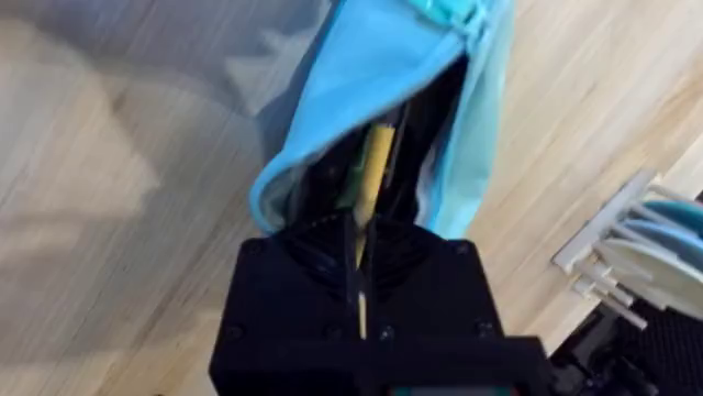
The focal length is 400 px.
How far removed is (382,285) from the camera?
0.13 metres

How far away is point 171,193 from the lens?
22.7cm

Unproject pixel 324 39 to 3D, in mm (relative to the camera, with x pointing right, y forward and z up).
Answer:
(-18, 221, 84)

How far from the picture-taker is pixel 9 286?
0.22 m

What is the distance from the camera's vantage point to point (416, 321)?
0.12 m

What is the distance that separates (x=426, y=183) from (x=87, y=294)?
206 millimetres

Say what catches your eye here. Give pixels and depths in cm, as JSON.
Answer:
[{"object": "yellow pen", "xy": [371, 175], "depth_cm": 20.4}]

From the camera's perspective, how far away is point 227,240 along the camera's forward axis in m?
0.25

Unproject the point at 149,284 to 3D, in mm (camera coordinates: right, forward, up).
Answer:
(-127, 247, -56)

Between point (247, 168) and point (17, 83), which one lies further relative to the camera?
point (247, 168)

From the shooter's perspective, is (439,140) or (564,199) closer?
(439,140)

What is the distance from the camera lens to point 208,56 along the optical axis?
203 mm

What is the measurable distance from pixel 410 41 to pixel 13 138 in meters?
0.19

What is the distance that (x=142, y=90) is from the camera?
199 millimetres

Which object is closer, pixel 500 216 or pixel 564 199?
pixel 500 216

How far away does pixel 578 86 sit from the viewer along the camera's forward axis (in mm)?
310

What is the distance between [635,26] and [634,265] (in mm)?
211

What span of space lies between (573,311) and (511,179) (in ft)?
0.80
